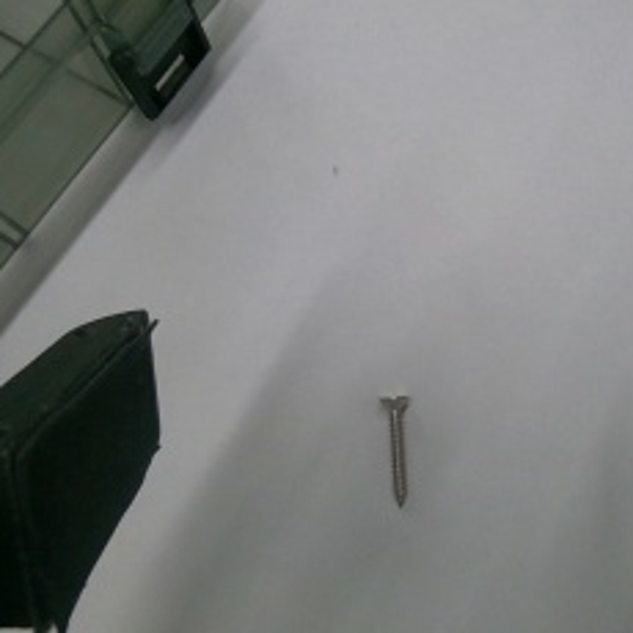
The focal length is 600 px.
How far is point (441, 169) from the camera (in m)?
0.159
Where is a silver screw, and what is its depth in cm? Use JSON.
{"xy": [394, 405], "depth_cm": 14.1}
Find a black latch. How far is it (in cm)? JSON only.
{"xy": [155, 61], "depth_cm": 14.5}
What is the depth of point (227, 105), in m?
0.166
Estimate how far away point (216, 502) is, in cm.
13.6
